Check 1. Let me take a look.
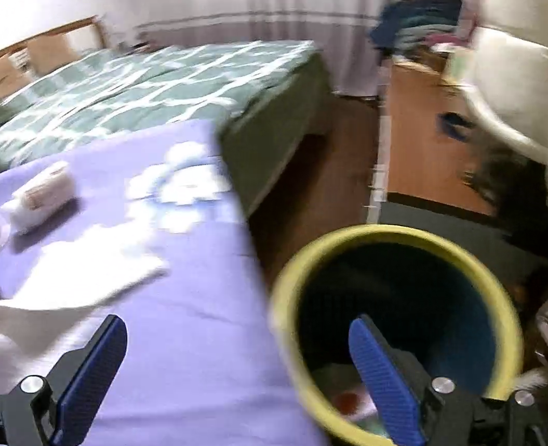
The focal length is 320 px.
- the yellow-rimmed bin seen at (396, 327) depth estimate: 0.371 m
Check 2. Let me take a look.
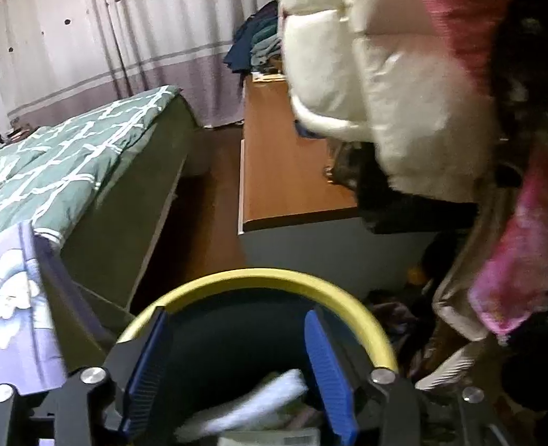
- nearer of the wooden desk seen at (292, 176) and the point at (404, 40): The point at (404, 40)
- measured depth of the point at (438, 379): 0.330 m
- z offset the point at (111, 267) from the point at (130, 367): 0.766 m
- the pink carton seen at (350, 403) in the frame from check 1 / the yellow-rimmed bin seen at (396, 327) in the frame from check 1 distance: 0.116 m
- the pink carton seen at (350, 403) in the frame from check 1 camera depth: 0.363 m
